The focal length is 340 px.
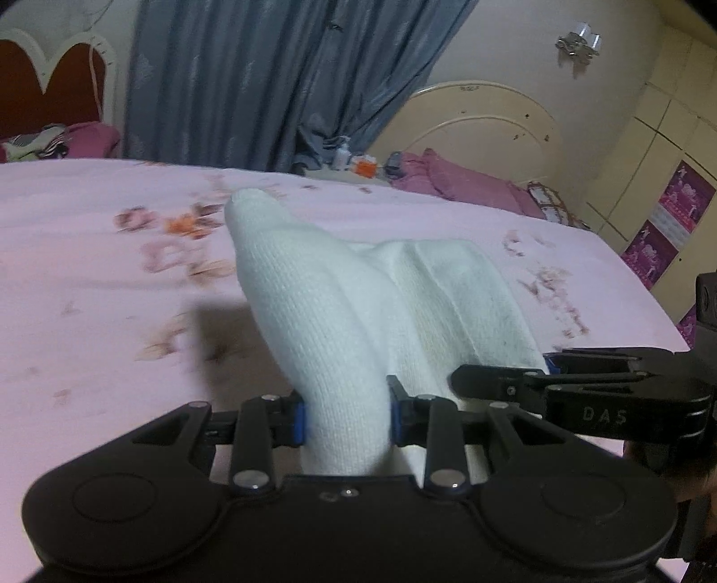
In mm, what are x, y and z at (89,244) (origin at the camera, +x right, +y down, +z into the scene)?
(-264, -59, 255)

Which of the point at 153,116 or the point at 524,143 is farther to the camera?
the point at 524,143

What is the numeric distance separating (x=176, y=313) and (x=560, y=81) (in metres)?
2.383

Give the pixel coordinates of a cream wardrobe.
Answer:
(663, 134)

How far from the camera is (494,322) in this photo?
0.189 m

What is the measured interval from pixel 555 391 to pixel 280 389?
18.7 centimetres

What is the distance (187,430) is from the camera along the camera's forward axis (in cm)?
7.3

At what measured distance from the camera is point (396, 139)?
1563 millimetres

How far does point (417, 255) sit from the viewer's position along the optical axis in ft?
0.699

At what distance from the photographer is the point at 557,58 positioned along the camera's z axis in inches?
52.28

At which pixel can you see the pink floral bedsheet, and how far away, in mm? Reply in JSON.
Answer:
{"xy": [90, 278], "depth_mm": 236}

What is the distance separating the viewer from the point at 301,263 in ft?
0.488

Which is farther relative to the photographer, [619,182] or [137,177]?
[619,182]

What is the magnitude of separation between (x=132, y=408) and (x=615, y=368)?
0.324m

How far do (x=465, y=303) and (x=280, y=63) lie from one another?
1400 mm

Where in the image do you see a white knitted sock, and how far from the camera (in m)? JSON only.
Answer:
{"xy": [313, 305], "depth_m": 0.138}

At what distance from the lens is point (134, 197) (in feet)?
1.060

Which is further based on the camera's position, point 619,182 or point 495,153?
point 619,182

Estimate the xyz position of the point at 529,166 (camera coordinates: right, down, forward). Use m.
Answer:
(1.198, -0.929, 1.885)

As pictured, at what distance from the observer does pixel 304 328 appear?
5.23 inches
